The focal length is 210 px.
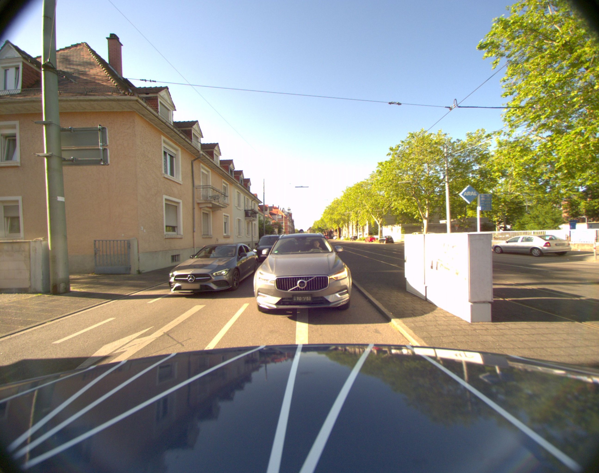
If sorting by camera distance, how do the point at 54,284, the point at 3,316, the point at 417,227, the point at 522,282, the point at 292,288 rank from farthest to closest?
the point at 417,227
the point at 522,282
the point at 54,284
the point at 3,316
the point at 292,288

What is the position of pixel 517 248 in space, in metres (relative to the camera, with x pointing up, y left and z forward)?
(-0.67, -15.36, 14.88)

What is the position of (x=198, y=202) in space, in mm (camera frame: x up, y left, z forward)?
(2467, 6994, 14446)

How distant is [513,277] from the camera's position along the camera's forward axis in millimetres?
7031

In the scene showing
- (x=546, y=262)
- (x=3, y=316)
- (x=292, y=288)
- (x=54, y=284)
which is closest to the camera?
(x=292, y=288)

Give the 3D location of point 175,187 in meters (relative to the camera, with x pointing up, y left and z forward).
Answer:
(2.97, 7.23, 12.19)

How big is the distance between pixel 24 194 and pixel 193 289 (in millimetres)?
10657

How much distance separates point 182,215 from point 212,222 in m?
4.18

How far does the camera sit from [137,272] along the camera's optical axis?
9161mm

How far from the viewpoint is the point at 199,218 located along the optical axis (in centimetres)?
1480

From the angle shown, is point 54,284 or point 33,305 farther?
point 54,284

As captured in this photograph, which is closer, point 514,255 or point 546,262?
point 546,262

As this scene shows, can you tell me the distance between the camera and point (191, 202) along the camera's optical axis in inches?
546

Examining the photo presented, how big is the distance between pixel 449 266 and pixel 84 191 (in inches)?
531

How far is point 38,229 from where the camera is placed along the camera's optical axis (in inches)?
365

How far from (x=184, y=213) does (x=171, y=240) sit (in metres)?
2.16

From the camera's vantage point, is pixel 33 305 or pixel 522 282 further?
pixel 522 282

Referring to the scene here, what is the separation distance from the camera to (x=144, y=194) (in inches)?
382

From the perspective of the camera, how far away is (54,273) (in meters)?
5.80

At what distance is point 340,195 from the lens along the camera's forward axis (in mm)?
75624

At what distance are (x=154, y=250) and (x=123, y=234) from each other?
1.48 meters

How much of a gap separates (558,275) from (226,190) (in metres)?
22.0

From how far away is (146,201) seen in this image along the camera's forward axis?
9860 millimetres
